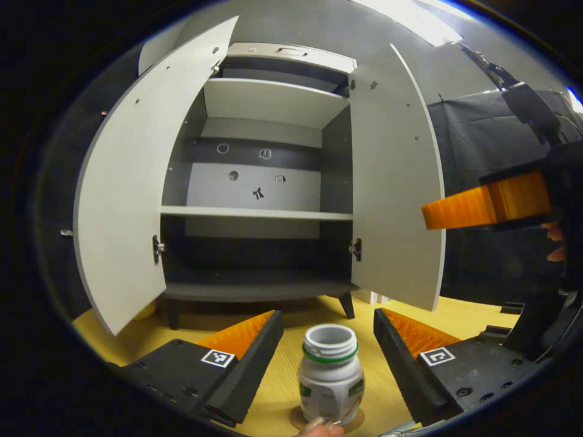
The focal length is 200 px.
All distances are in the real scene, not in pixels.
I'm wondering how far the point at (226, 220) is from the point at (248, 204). 4 inches
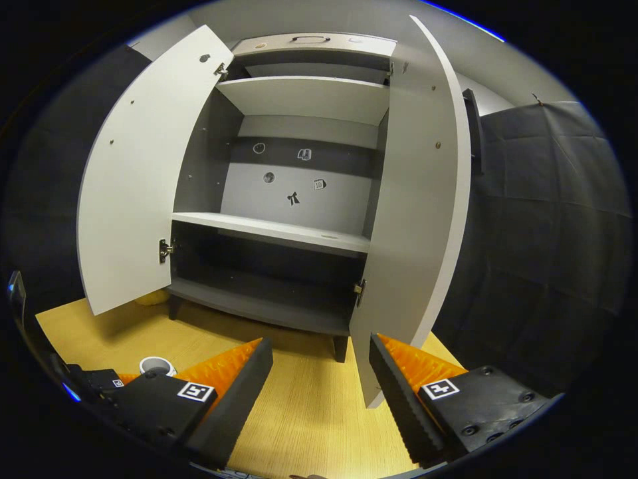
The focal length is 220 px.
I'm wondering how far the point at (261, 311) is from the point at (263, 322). 6 inches
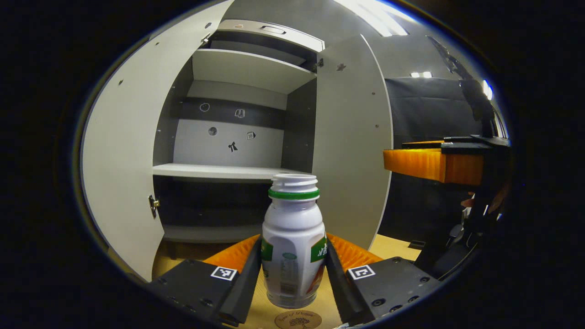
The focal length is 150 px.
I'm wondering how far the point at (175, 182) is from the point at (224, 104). 17 inches
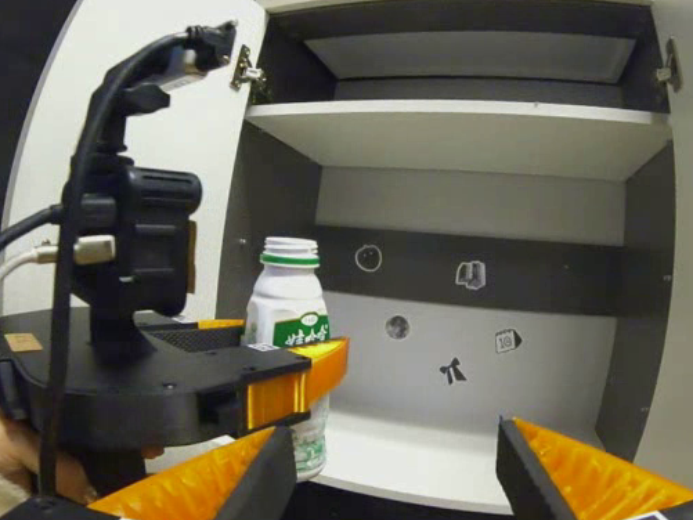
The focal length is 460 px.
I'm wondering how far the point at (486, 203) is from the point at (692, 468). 19 inches
